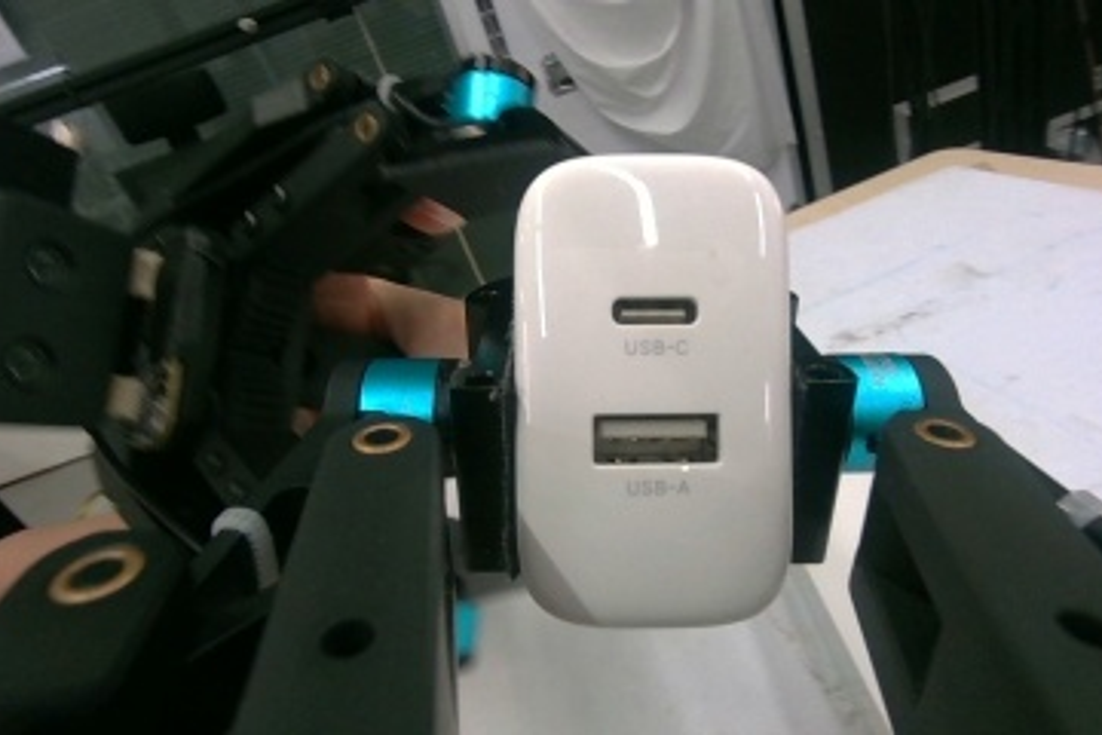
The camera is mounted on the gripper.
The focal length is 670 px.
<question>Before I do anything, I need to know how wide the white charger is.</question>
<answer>3.5 centimetres</answer>
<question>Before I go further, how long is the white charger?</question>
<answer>6.1 centimetres</answer>
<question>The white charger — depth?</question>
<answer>8.5 centimetres</answer>
